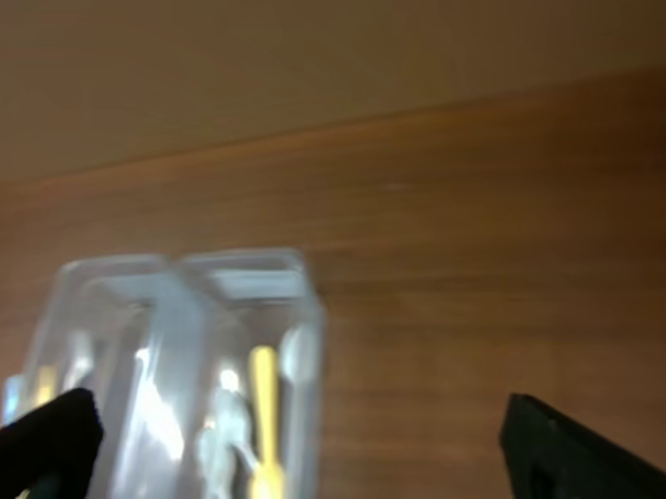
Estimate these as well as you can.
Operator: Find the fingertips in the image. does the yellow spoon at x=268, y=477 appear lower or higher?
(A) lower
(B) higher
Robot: A
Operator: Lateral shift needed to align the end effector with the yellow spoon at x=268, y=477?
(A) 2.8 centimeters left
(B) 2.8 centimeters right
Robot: A
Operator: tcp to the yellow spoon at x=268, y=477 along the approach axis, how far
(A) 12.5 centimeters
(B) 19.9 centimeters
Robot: B
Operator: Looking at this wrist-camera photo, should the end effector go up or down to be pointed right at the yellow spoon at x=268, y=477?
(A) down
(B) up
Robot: A
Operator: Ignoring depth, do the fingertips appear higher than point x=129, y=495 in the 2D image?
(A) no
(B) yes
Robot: B
